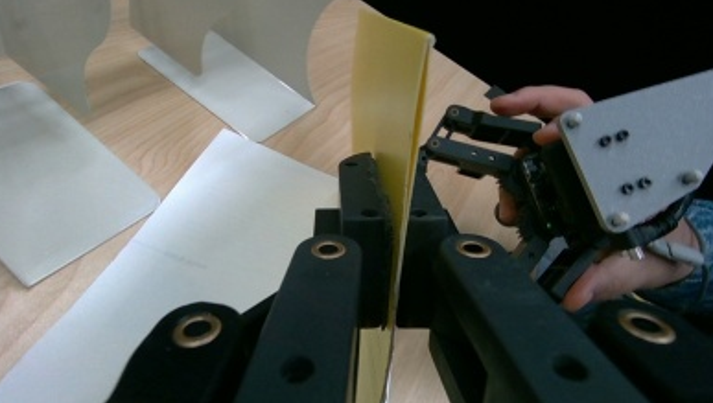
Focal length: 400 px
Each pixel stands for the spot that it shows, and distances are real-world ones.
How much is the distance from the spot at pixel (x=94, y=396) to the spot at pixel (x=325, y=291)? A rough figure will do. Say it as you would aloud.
Seven inches
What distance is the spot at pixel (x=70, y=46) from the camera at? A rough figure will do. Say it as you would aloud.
Eight inches
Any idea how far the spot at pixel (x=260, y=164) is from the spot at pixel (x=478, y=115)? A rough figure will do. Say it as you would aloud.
Six inches
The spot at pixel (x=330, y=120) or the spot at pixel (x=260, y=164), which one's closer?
The spot at pixel (x=260, y=164)
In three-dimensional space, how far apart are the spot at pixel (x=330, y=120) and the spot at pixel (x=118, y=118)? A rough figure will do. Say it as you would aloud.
Seven inches
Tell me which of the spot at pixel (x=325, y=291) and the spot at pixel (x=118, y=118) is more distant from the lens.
The spot at pixel (x=118, y=118)
